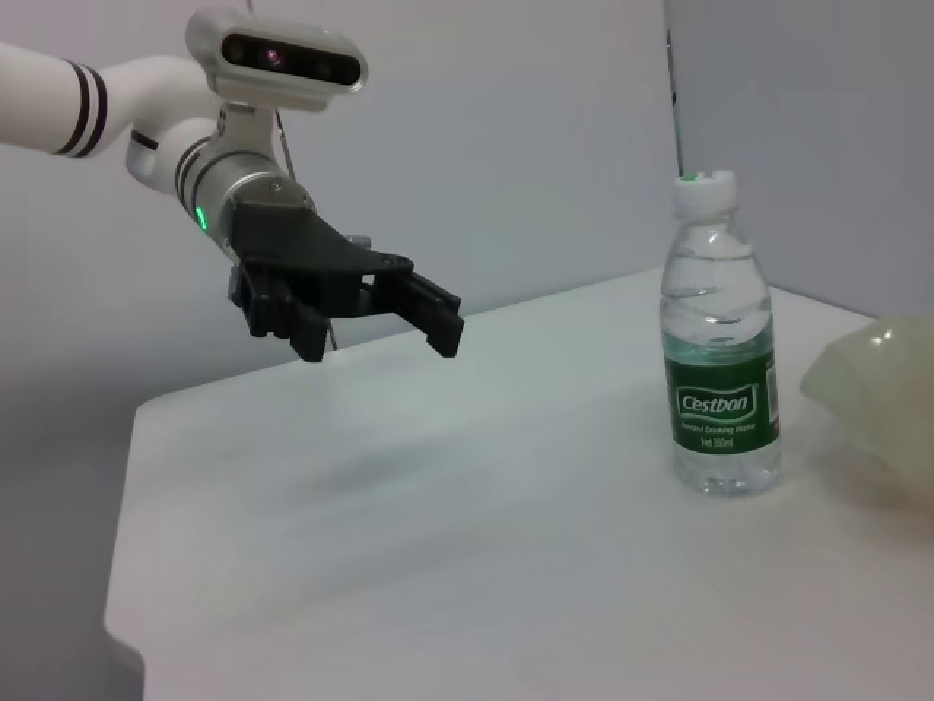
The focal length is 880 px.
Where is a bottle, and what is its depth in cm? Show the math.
Pixel: (717, 352)
Endpoints: (705, 173), (729, 494)
Size in the image = sqrt((729 - 705)^2 + (494 - 173)^2) = 322 px
Actual size: about 18.2 cm
Depth = focal length * actual size / size in the image = 880 * 18.2 / 322 = 49.7 cm
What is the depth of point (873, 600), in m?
0.401
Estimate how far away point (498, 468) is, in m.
0.590
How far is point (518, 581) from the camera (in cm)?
46.2
